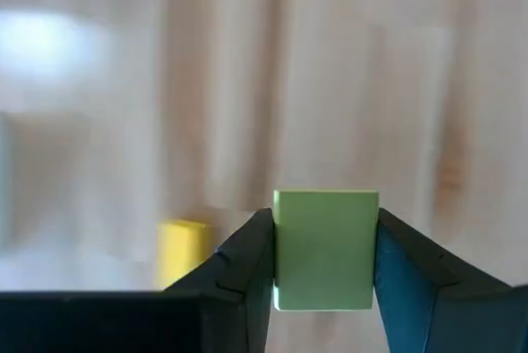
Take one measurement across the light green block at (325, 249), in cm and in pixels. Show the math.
Real size ≈ 3.4 cm
Opposite edges: (325, 191), (325, 309)
Size in the image = 309 − 191 = 118 px
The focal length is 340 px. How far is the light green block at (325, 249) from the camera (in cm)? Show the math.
Distance = focal length × real size / size in the image = 340 × 3.4 / 118 = 9.8 cm
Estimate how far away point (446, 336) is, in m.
0.060
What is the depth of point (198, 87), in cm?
21.4
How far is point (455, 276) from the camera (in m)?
0.065
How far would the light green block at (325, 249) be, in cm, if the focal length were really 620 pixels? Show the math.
Distance = focal length × real size / size in the image = 620 × 3.4 / 118 = 17.9 cm
